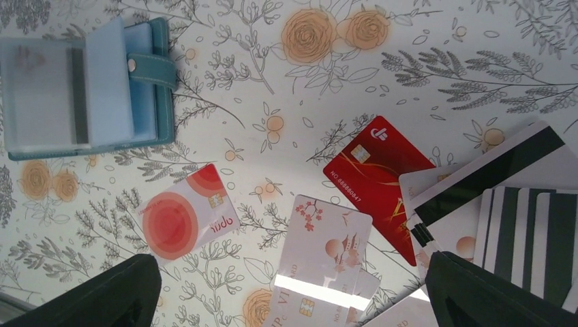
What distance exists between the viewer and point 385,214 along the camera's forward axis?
189mm

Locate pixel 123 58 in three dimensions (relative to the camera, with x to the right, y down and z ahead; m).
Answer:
(-0.128, -0.082, 0.221)

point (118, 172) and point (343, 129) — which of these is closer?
point (343, 129)

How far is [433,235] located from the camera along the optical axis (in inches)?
6.83

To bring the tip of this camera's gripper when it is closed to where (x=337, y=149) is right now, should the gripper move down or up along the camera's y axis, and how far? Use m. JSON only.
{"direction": "up", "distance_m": 0.045}

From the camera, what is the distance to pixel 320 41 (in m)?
0.203

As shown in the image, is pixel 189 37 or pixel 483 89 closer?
pixel 483 89

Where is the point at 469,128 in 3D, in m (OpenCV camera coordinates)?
(0.109, -0.023, 0.176)

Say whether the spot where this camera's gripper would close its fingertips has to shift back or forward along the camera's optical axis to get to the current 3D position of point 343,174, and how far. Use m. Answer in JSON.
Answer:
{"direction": "forward", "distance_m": 0.102}

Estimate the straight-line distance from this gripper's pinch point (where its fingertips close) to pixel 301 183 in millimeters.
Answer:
113

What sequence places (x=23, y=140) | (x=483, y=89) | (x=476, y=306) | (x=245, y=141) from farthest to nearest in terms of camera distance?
(x=23, y=140)
(x=245, y=141)
(x=483, y=89)
(x=476, y=306)

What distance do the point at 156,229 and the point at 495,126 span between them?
254mm

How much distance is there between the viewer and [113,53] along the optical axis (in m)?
0.226

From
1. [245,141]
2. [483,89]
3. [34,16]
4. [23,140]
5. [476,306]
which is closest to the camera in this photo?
[476,306]

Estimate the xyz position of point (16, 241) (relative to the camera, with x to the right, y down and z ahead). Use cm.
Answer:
(-27.4, 7.5, 29.0)

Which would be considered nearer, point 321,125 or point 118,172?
point 321,125

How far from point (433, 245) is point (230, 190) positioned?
0.143 metres

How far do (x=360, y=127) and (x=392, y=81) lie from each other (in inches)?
1.39

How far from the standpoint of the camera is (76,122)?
252 millimetres

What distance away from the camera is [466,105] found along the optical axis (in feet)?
0.579

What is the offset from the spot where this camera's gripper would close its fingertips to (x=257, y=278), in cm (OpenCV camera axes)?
(-2.6, 4.9, 11.9)

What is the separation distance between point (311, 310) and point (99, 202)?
0.205 metres

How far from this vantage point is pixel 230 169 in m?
0.222

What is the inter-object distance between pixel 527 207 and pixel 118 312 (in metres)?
0.195

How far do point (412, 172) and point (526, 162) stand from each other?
0.198 feet

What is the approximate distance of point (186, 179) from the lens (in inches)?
9.16

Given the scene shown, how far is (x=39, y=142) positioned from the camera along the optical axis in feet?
0.798
